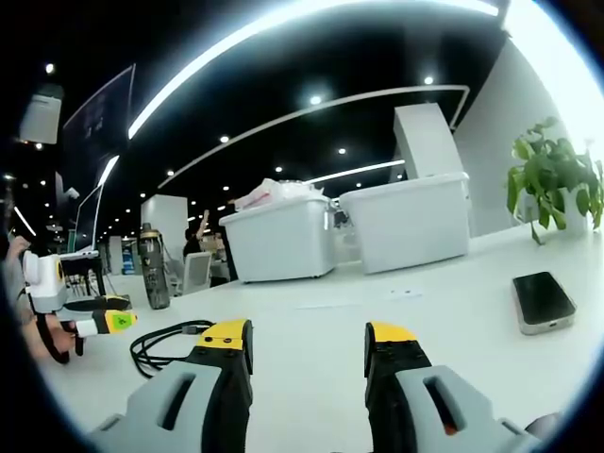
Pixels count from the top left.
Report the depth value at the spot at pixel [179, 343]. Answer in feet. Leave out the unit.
0.7
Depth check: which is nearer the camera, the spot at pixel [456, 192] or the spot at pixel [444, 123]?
spot at pixel [456, 192]
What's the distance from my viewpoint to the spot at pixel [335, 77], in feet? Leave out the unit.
6.9
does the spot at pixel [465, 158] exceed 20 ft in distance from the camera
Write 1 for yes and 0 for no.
0
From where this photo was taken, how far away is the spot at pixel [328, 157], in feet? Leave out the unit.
14.4
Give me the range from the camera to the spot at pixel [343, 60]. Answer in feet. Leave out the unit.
5.9
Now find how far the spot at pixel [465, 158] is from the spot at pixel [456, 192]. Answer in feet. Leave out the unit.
12.7
